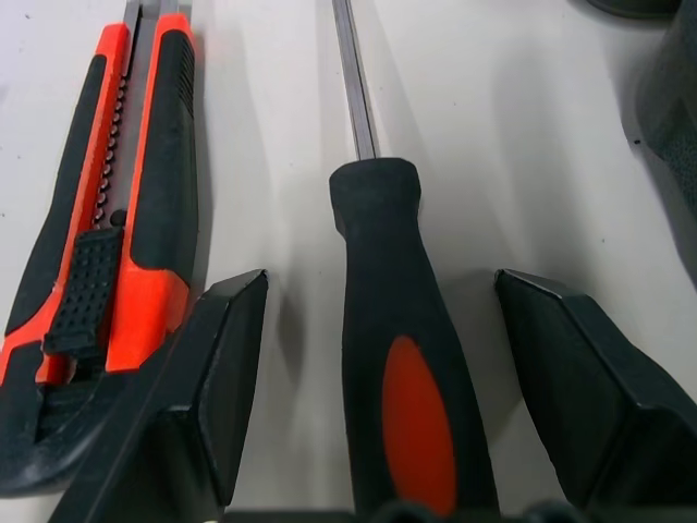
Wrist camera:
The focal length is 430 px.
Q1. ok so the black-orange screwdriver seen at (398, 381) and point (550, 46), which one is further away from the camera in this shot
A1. point (550, 46)

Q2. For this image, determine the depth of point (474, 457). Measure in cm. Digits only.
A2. 7

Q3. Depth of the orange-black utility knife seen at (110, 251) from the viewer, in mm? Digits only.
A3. 96

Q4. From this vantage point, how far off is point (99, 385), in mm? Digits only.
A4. 83

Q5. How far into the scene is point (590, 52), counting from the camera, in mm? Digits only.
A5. 131

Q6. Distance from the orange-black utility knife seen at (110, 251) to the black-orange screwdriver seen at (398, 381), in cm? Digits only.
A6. 7

